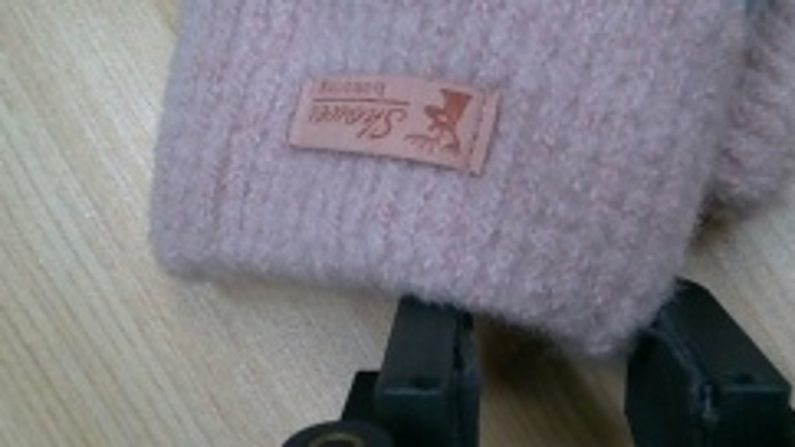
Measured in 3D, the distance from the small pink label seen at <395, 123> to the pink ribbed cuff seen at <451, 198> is 1.3 centimeters.
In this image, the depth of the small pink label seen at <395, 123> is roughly 9.7 centimeters.
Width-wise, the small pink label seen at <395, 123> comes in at 1.1 centimeters.
